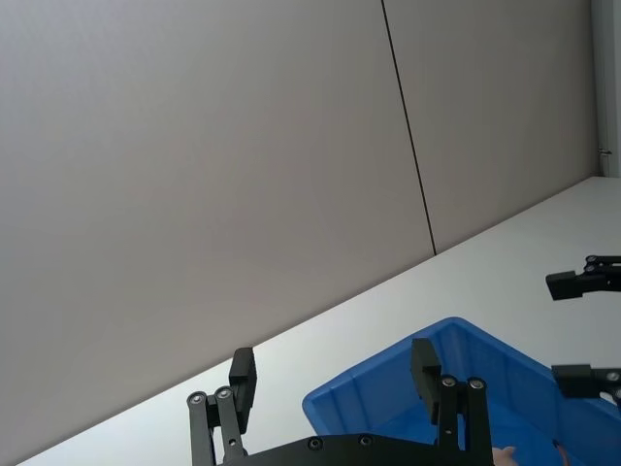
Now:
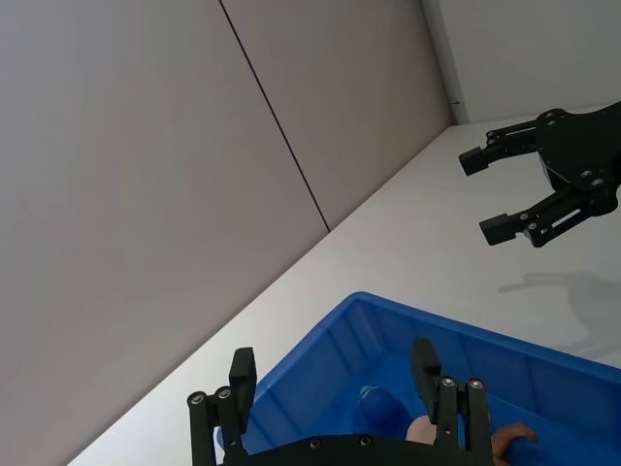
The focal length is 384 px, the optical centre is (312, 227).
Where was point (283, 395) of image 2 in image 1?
[364, 388]
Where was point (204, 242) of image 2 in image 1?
[319, 234]
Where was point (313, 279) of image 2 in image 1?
[410, 294]
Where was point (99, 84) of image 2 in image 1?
[269, 82]
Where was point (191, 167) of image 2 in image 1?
[325, 165]
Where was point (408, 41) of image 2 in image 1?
[568, 79]
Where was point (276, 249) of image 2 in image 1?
[380, 258]
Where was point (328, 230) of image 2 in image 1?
[434, 253]
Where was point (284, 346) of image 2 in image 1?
[370, 347]
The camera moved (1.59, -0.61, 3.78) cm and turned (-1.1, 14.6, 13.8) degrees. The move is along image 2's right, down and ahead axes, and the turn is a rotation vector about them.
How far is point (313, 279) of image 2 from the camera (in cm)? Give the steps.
Match in image 1: (410, 294)
Lens distortion: small
Corrected for the turn = (410, 294) rotated by (1.1, -14.6, -13.8) degrees = (323, 271)
Parallax in x = 323 - 313 = 10 px
Pixels from centre = 323 - 312 = 11 px
Depth = (focal length * move right - pixels from centre * move ahead) / parallax = (384 * 1.59 - 11 * 3.78) / 10 = (610.56 - 41.58) / 10 = 568.98 / 10 = 56.9 cm
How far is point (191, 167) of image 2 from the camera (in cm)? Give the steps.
Match in image 1: (325, 165)
Lens distortion: small
Corrected for the turn = (325, 165) rotated by (1.1, -14.6, -13.8) degrees = (210, 166)
Parallax in x = 210 - 191 = 19 px
Pixels from centre = 210 - 312 = -102 px
Depth = (focal length * move right - pixels from centre * move ahead) / parallax = (384 * 1.59 - (-102) * 3.78) / 19 = (610.56 - (-385.56)) / 19 = 996.12 / 19 = 52.4 cm
